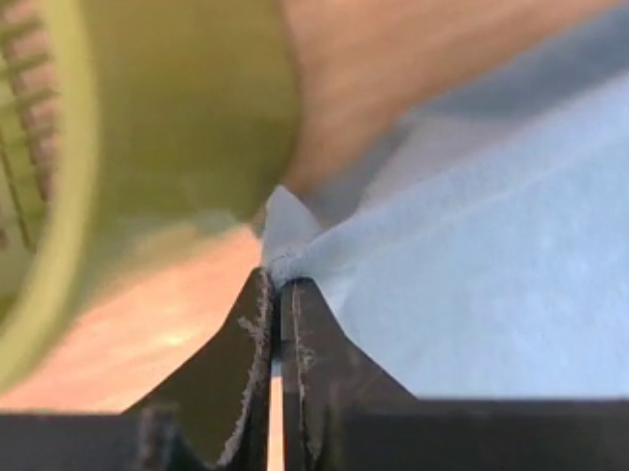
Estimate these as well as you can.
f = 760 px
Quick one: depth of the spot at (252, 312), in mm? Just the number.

122

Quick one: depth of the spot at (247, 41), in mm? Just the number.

254

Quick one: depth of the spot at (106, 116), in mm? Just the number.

153

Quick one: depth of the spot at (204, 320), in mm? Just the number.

340

